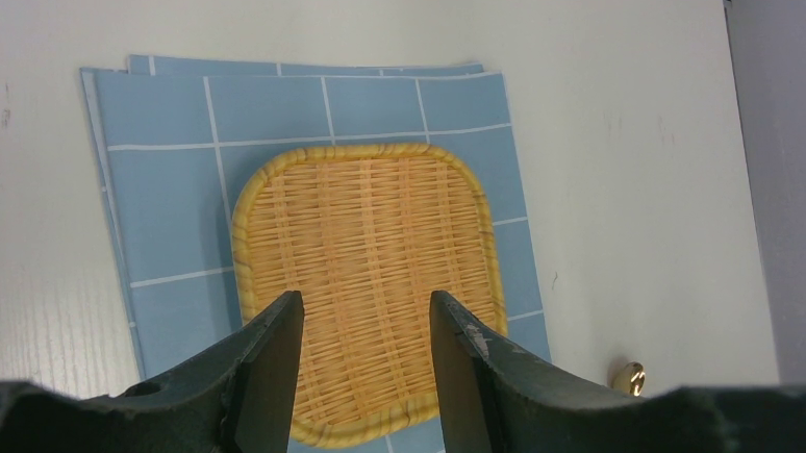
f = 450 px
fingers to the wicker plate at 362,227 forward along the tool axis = 5.3 inches
